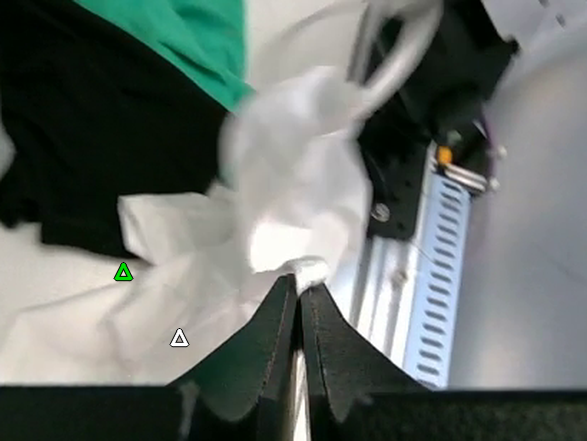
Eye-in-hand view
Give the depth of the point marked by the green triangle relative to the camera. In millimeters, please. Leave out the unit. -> 397
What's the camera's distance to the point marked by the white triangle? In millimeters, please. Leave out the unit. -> 388
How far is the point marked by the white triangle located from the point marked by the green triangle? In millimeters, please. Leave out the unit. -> 61
